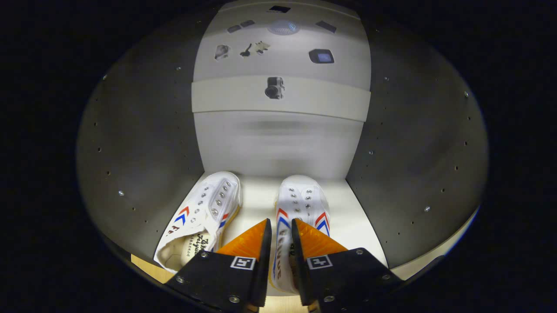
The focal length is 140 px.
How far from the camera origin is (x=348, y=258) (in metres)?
0.06

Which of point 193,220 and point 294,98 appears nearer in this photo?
point 193,220

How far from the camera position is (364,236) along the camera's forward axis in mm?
160

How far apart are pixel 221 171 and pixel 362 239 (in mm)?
314

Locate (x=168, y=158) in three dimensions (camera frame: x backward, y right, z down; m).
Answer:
(-0.173, -0.181, -0.006)

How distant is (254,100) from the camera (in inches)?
8.46

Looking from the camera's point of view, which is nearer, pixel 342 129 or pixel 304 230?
pixel 304 230

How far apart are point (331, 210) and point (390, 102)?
222 mm

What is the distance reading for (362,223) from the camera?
0.18 meters

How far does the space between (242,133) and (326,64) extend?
0.688 ft

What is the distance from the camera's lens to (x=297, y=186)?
22.8 cm

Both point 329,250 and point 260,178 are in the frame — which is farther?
point 260,178

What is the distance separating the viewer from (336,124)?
238 mm

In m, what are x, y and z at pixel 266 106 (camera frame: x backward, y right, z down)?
(-0.221, -0.028, -0.108)

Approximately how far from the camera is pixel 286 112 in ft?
0.75

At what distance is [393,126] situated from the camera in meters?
0.15

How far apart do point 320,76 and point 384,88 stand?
4.37 inches

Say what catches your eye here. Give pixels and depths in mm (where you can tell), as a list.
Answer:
- open shoe cabinet (130,143)
- light shelf (357,221): 188 mm
- white shoe (300,204)
